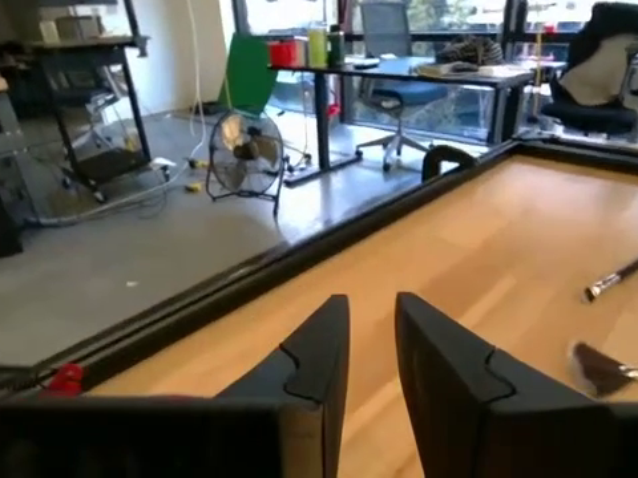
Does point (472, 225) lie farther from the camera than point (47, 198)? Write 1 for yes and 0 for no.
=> 0
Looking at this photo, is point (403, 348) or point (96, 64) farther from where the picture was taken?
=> Probably point (96, 64).
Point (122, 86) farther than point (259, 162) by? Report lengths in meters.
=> 0.88 meters.
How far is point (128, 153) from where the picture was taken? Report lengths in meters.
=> About 3.43 meters from the camera.
